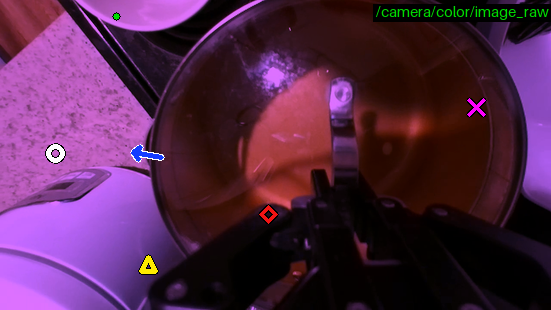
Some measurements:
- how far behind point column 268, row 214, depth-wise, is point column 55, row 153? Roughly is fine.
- Approx. 34 centimetres
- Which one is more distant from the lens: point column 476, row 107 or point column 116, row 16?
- Point column 116, row 16
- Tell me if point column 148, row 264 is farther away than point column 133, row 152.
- No
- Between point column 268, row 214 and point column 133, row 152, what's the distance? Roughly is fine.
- Approx. 39 centimetres
